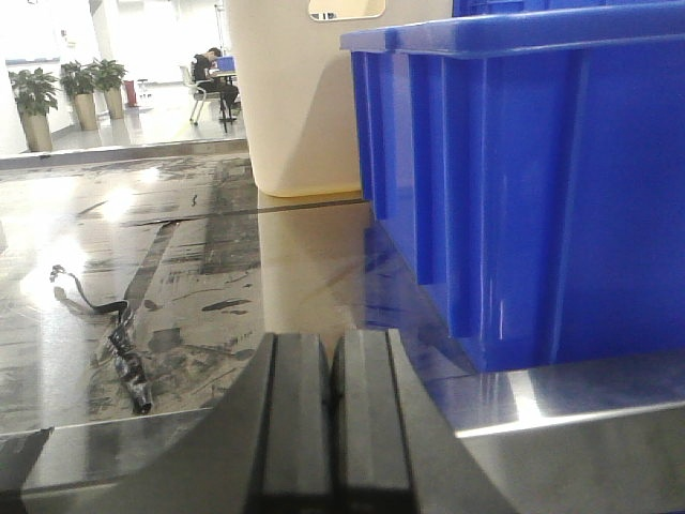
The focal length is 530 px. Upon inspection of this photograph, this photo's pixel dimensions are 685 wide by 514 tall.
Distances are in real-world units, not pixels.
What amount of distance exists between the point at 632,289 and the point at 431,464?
22.1 cm

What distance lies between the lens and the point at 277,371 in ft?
0.32

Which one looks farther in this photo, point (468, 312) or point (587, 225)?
point (468, 312)

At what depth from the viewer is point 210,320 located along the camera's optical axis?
1.155 feet

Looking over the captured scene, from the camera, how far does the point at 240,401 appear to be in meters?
0.09

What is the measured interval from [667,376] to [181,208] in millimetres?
493

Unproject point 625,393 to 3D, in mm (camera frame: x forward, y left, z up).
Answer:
(234, -130, -71)

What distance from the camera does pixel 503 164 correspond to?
0.23 metres

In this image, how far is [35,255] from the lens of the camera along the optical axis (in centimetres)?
48.7

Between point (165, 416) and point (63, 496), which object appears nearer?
point (63, 496)

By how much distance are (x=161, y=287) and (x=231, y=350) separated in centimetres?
11.7

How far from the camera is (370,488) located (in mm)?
68

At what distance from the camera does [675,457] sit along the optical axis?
22.6 centimetres

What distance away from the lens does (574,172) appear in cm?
22.7

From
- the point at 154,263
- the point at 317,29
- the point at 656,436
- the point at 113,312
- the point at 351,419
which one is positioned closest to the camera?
the point at 351,419

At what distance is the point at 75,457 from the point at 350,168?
425mm

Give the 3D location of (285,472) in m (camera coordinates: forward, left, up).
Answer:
(0.072, 0.006, -0.032)
